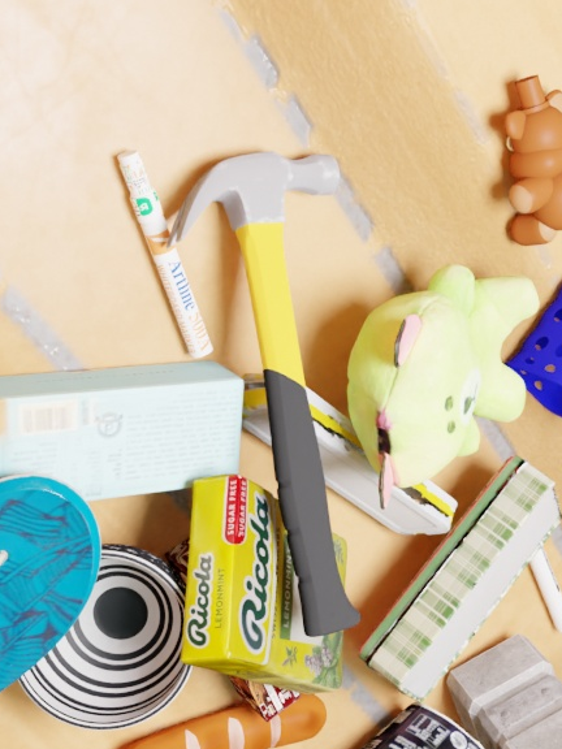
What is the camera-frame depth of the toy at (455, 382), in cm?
86.6
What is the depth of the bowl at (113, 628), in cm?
79.9
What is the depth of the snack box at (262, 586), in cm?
82.9
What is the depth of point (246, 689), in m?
0.86
